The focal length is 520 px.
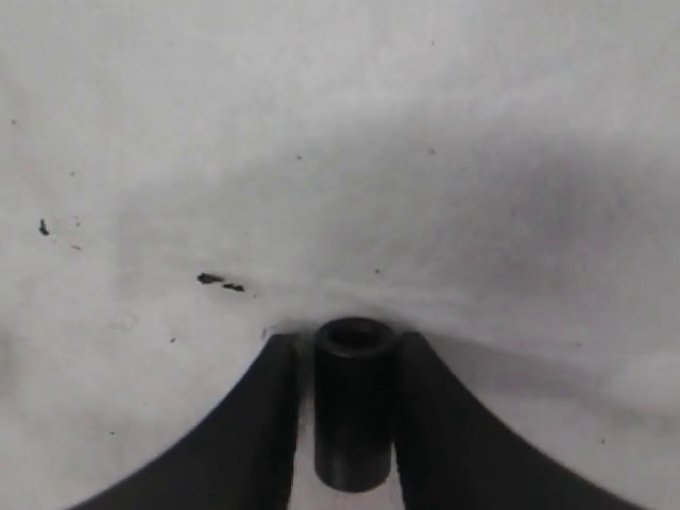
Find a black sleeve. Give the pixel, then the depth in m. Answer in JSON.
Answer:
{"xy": [354, 409], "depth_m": 0.110}

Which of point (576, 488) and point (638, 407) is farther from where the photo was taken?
point (638, 407)

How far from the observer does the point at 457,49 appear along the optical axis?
10.5 centimetres

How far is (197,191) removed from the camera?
0.377ft

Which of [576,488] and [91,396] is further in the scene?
[91,396]

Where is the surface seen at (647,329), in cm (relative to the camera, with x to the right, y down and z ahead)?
(7.0, 2.3, 12.2)

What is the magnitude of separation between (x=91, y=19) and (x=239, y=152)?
39 mm

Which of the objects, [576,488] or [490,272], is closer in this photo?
[576,488]

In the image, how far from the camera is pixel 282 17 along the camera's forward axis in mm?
104

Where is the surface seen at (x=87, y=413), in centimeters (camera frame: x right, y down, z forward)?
(-6.5, 4.6, 13.2)

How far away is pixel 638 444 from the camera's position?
131 mm

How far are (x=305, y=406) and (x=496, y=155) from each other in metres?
0.075

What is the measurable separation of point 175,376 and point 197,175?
0.167ft

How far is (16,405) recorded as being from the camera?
132 mm

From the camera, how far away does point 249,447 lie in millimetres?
74

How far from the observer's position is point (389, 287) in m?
0.120

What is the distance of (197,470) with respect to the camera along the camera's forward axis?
6.8 cm

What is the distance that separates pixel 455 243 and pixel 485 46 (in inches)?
1.65
